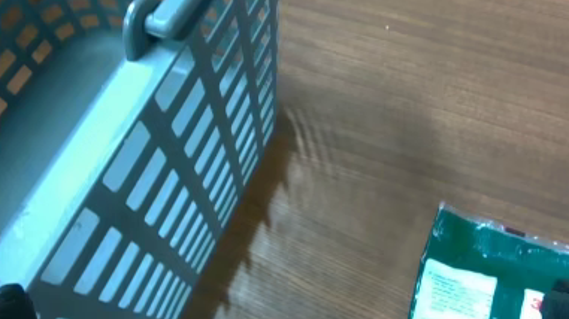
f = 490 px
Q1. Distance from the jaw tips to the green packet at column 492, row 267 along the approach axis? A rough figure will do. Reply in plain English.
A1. Along the tool axis, the green packet at column 492, row 267 sits beyond the tool tip by 210 millimetres.

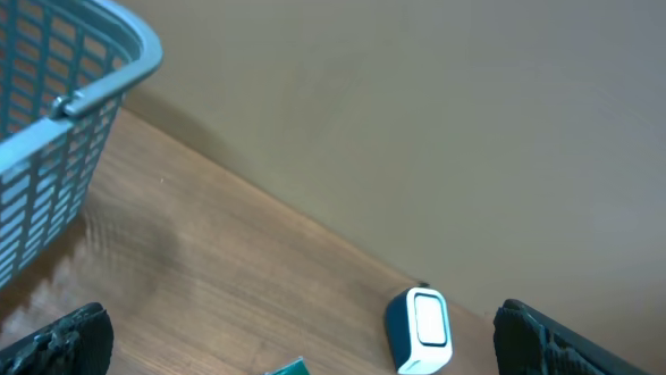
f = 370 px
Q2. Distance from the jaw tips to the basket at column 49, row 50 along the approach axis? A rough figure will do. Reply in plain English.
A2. Along the tool axis, the basket at column 49, row 50 sits beyond the tool tip by 350 millimetres.

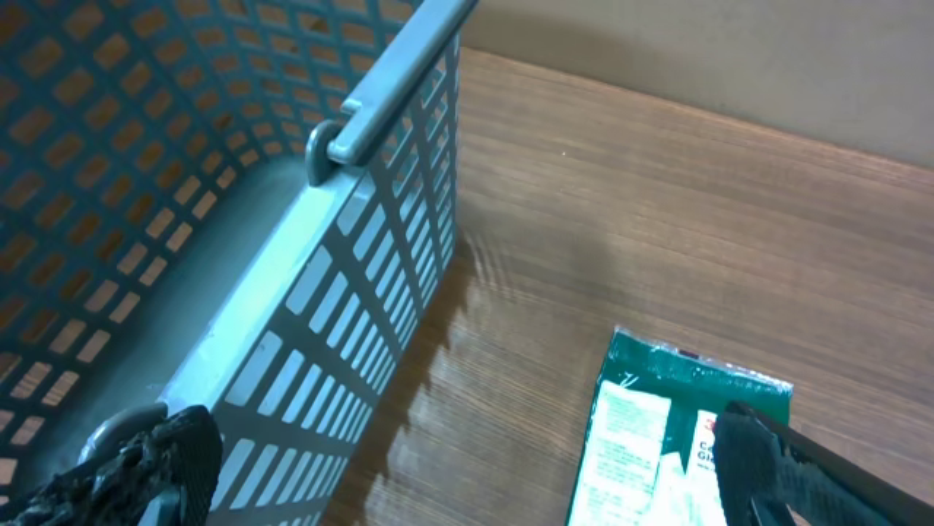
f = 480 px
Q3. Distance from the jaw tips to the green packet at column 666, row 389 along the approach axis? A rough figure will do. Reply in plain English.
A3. Along the tool axis, the green packet at column 666, row 389 sits beyond the tool tip by 210 millimetres.

